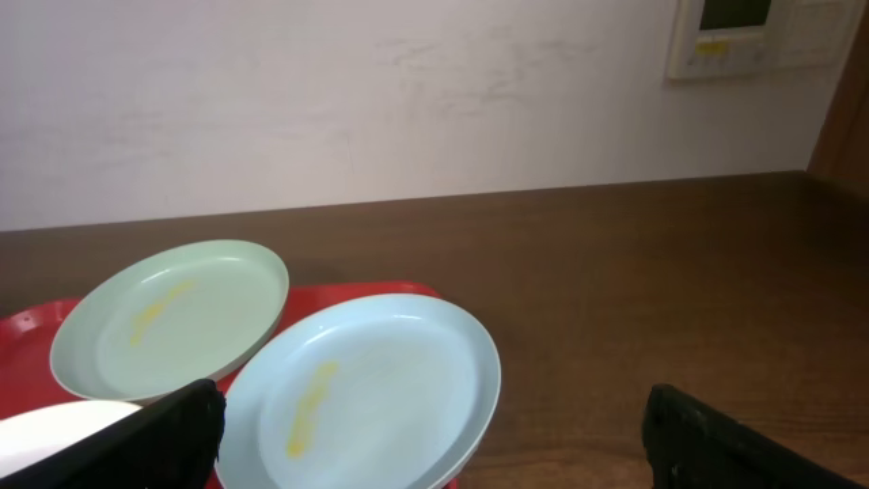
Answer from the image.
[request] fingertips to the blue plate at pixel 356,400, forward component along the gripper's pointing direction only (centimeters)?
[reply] 16.0 cm.
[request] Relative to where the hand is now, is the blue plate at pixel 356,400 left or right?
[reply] Left.
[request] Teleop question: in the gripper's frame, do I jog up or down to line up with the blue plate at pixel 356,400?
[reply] Down.
